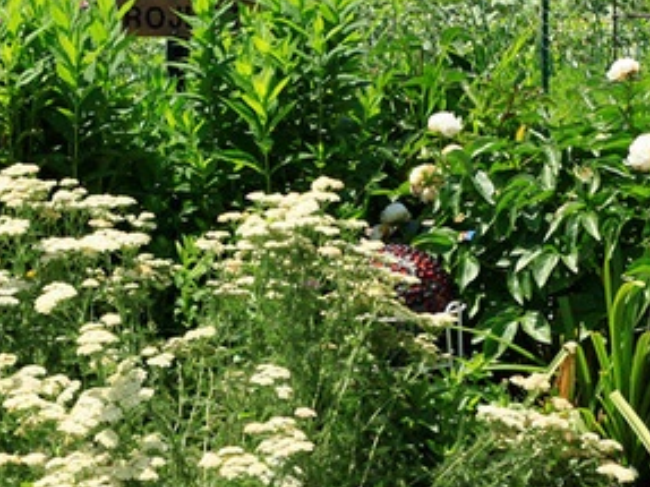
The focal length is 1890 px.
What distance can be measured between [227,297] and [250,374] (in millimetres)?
187

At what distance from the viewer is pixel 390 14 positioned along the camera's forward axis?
7.32 m

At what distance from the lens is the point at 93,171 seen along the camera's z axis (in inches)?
206

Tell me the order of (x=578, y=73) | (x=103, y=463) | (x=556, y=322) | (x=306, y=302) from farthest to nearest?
(x=578, y=73) > (x=556, y=322) > (x=306, y=302) > (x=103, y=463)

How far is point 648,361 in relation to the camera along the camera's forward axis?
498 cm

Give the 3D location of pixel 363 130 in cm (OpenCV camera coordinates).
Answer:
(11, -32, 542)

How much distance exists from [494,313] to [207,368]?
37.3 inches

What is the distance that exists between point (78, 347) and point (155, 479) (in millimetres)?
441

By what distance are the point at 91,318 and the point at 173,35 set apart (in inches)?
78.8

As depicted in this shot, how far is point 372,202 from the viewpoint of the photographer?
5.56m

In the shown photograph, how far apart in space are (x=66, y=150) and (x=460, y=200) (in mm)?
1103

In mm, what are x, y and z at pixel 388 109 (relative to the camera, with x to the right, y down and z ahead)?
(184, -389, 5533)

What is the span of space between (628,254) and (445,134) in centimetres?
59

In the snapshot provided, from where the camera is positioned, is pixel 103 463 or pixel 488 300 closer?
pixel 103 463

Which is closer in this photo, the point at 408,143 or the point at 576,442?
the point at 576,442

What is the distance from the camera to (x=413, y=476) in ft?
14.6

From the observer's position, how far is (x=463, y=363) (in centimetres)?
475

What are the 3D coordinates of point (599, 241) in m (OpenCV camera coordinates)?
(0.71, -0.01, 5.02)

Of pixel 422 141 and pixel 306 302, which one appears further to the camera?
pixel 422 141

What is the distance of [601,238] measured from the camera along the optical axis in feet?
16.3

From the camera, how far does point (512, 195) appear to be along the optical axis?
16.5 ft

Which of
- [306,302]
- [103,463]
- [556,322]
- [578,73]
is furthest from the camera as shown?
[578,73]

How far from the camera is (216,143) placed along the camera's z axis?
17.7 ft
